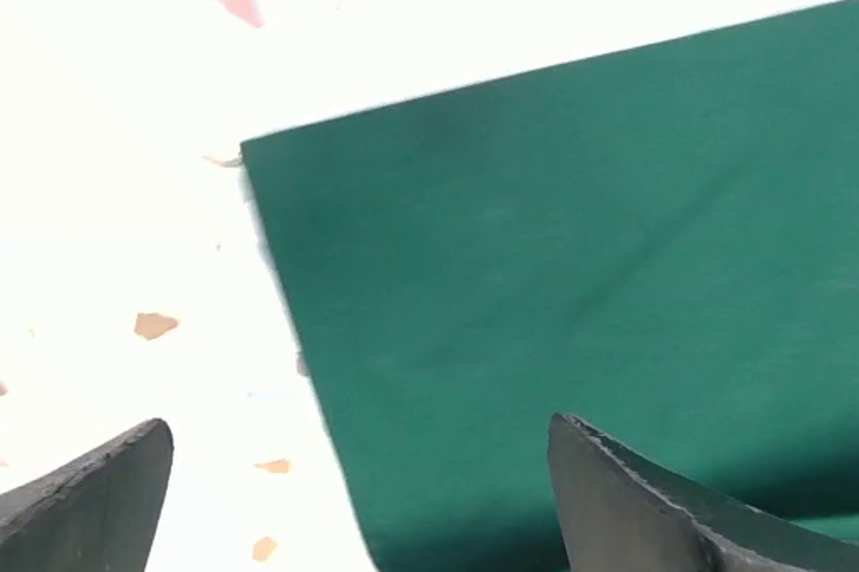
left or right of the jaws: the green cloth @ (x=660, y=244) Right for the green cloth.
